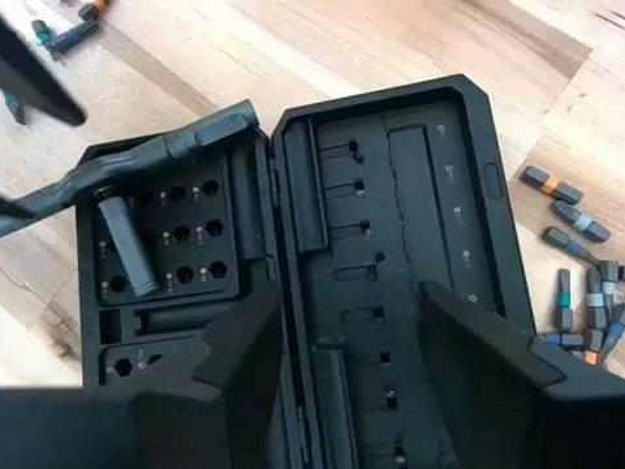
How far from the camera would you say the dark grey ratchet handle located at 97,176 is? In millimetres, please. Number only.
Answer:
175
Between the black tool case located at 356,248 and point 123,82, what's closest to the camera?
Answer:
black tool case located at 356,248
Depth to point 331,134, please. In millimetres, please. Number only.
Answer:
184
Range to point 505,34? In millimetres, please. Number only.
Answer:
197
